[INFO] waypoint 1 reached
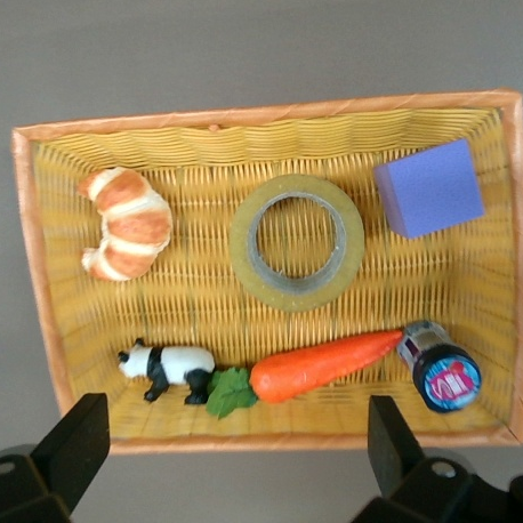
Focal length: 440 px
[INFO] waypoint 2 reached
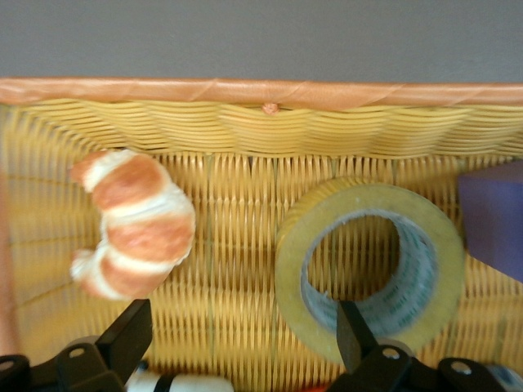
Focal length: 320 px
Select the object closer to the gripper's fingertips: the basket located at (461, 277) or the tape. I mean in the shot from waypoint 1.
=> tape
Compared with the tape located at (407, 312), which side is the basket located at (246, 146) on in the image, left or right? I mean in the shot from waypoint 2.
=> left
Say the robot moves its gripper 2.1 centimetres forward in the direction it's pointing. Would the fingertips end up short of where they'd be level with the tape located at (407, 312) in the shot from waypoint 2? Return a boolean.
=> True
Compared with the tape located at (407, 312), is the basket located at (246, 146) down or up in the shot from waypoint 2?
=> up
